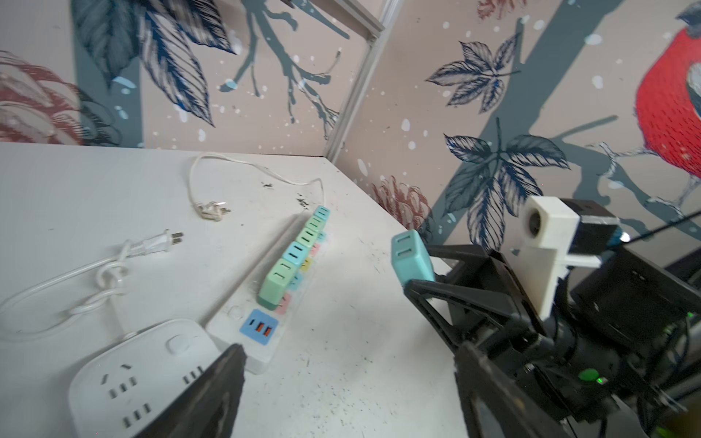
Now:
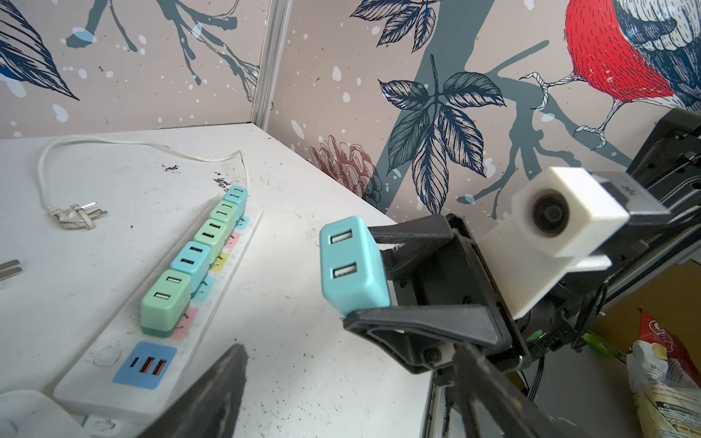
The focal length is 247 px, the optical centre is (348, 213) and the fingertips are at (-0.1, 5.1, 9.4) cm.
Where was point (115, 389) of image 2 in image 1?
[241, 337]
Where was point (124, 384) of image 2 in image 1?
[246, 335]
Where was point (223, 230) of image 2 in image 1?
[314, 238]
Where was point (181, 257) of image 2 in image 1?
[289, 252]
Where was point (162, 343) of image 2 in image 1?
[269, 314]
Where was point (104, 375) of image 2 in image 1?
[234, 325]
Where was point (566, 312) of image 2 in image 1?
[634, 361]
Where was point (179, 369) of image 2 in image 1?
[279, 336]
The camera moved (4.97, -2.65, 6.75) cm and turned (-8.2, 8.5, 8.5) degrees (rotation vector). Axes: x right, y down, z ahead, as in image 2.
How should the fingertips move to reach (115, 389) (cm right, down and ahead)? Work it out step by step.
Same point in image 1: (241, 337)
Lens distortion: small
With the camera's turn undone = (241, 337) rotated by (8.2, -8.5, -8.5) degrees = (221, 319)
Parallax in x = 221 - 115 = 106 px
Pixels from centre = 221 - 348 = -127 px
Depth = (focal length * move right - pixels from centre * move ahead) / parallax = (247 * 4.97 - (-127) * 6.75) / 106 = (1227.59 - (-857.25)) / 106 = 2084.84 / 106 = 19.7 cm
Right of the camera ≈ -18.7 cm
Down from the camera ≈ 13.2 cm
Offset = (right, down, depth) - fingertips = (-18.7, 13.2, 19.7) - (-0.1, 5.1, 9.4) = (-18.6, 8.1, 10.3) cm
Would closing now pinch that exact spot? no
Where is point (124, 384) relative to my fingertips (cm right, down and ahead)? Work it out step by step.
Same point in image 1: (246, 335)
Lens distortion: small
With the camera's turn undone = (246, 335) rotated by (8.2, -8.5, -8.5) degrees = (226, 316)
Parallax in x = 226 - 124 = 102 px
Pixels from centre = 226 - 348 = -122 px
Depth = (focal length * move right - pixels from centre * move ahead) / parallax = (247 * 4.97 - (-122) * 6.75) / 102 = (1227.59 - (-823.5)) / 102 = 2051.09 / 102 = 20.1 cm
Right of the camera ≈ -18.3 cm
Down from the camera ≈ 13.1 cm
Offset = (right, down, depth) - fingertips = (-18.3, 13.1, 20.1) - (-0.1, 5.1, 9.4) = (-18.2, 8.0, 10.7) cm
Would closing now pinch that exact spot? no
